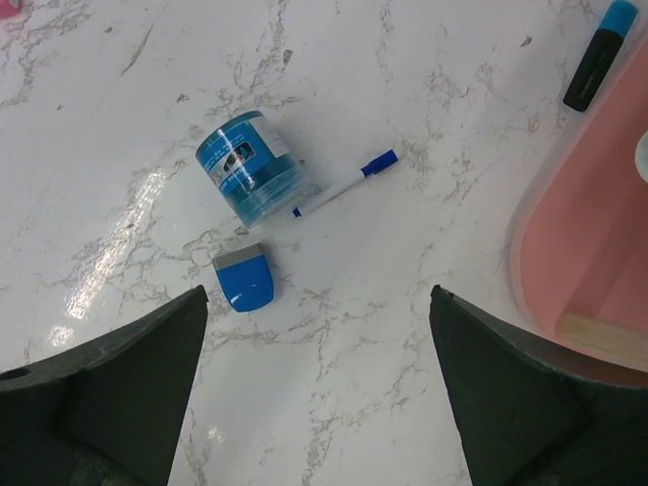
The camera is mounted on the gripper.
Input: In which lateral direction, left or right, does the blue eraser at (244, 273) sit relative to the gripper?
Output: Left
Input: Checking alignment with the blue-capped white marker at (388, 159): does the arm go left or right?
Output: Right
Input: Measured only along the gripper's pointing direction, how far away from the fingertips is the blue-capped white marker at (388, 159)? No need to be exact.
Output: 20 cm
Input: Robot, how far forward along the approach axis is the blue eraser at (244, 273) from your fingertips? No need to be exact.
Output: 11 cm
